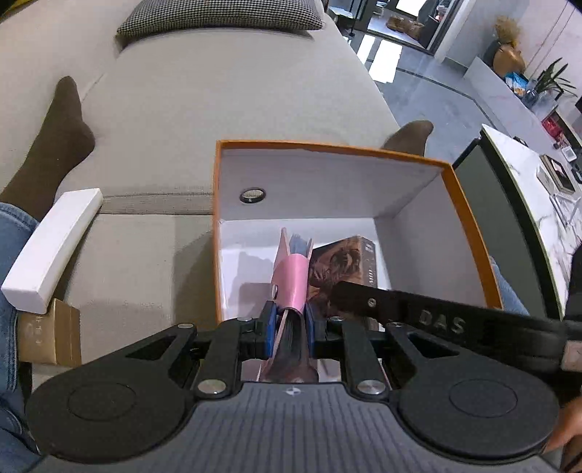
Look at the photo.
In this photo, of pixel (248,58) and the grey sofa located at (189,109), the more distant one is pixel (248,58).
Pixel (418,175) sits twenty-six centimetres from the camera.
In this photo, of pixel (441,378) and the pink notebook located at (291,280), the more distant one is the pink notebook located at (291,280).
